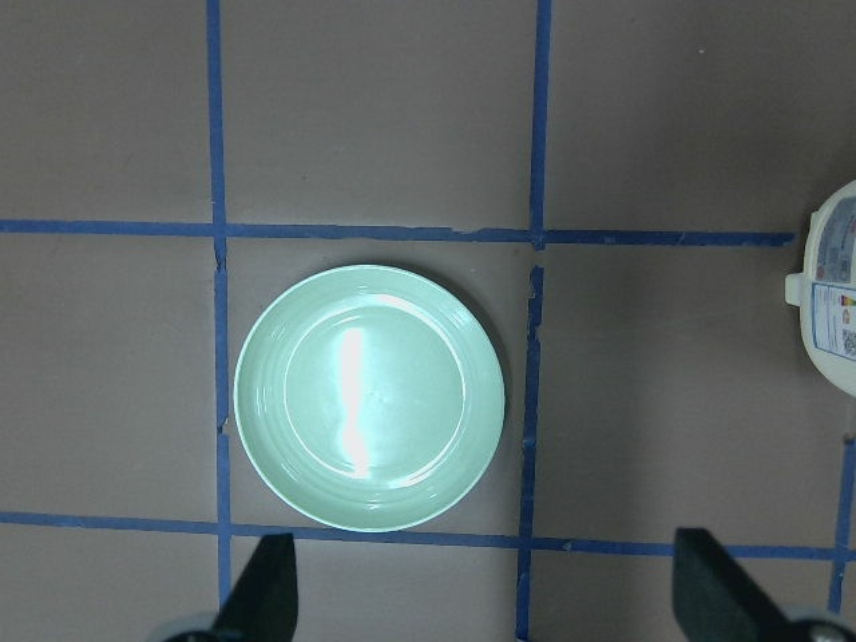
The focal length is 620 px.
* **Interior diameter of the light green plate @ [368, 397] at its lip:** 7.6 in
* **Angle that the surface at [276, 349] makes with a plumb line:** 71 deg
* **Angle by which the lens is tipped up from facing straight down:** 8 deg
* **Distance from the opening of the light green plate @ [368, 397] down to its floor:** 0.6 in
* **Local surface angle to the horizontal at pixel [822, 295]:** 84 deg
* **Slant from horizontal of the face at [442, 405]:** 2 deg
